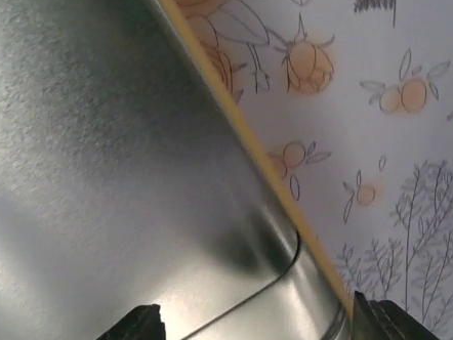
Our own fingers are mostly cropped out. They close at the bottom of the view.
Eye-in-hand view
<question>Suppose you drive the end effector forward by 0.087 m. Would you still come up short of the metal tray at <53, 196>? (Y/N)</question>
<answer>N</answer>
